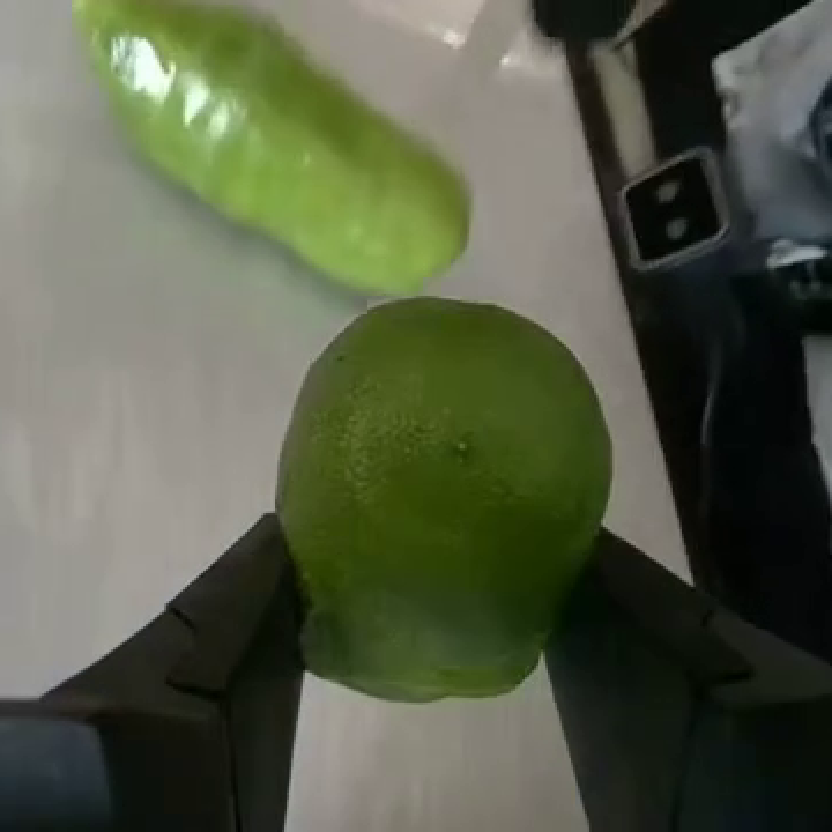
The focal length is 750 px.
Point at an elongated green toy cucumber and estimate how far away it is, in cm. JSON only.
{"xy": [243, 119], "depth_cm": 18.7}
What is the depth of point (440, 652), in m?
0.084
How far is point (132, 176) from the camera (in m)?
0.211
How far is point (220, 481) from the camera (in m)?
0.203
